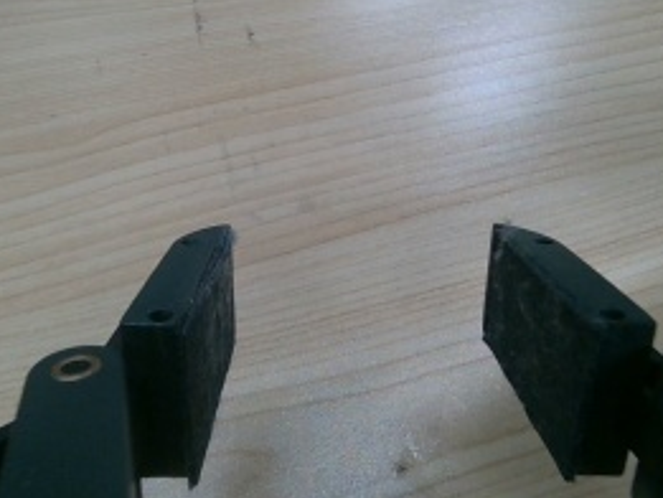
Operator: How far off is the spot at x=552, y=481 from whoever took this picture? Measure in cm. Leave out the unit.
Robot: 12.2
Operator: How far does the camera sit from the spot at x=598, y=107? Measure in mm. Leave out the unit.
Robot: 201
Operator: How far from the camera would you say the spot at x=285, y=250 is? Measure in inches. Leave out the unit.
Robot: 6.3
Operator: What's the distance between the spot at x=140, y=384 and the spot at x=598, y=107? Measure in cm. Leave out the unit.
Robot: 18.9
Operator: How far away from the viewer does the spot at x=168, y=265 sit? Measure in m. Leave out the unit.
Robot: 0.086
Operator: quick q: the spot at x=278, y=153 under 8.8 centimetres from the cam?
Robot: Nope
